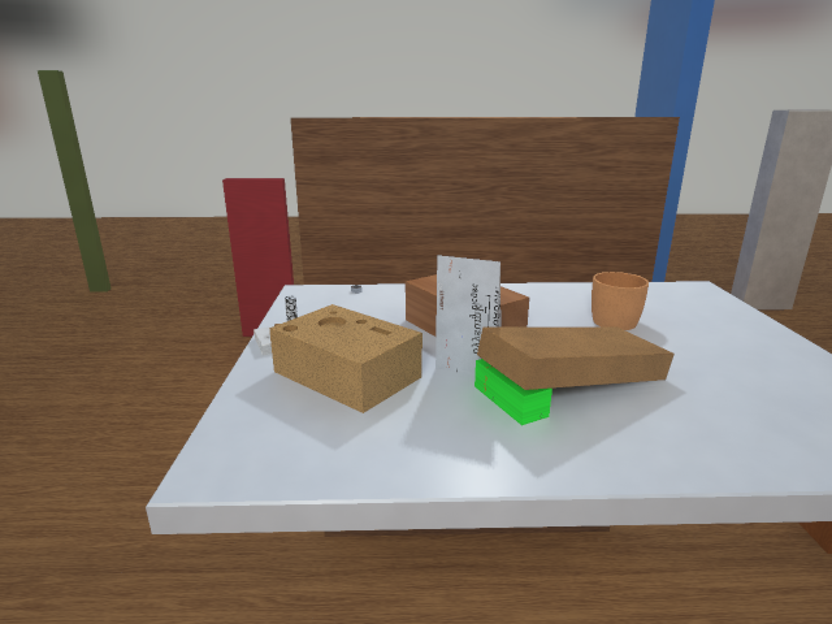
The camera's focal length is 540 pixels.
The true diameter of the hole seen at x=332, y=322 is 31 mm.
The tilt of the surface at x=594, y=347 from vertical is 79 deg.
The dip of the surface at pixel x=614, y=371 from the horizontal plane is 90 deg.
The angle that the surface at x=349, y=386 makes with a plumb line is 0 deg.
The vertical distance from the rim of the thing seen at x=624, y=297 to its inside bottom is 52 mm.
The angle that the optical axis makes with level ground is 22 deg.
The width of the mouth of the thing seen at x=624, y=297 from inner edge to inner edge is 64 mm.
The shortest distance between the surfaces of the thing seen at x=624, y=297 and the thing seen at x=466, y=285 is 179 mm.
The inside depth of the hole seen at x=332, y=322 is 7 mm.
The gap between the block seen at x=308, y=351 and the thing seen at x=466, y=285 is 26 mm.
